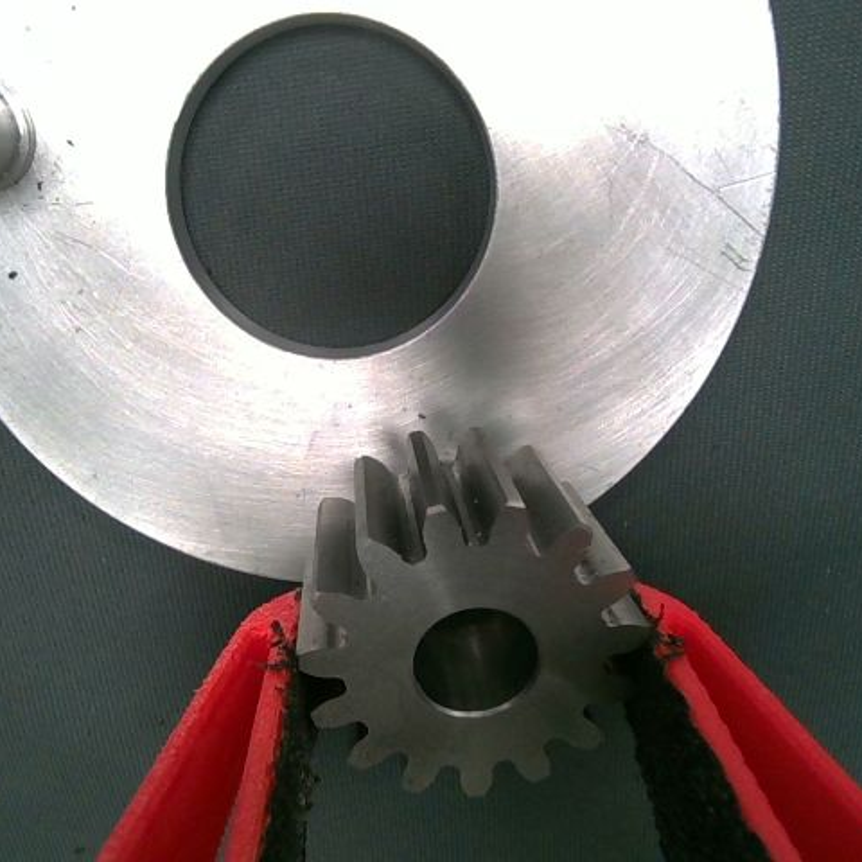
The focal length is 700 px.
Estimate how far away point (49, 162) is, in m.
0.103
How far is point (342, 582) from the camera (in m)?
0.079
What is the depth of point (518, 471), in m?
0.097
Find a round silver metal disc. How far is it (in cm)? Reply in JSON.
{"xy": [631, 112], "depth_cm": 10.2}
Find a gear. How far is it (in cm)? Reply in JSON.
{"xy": [466, 602], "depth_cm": 7.8}
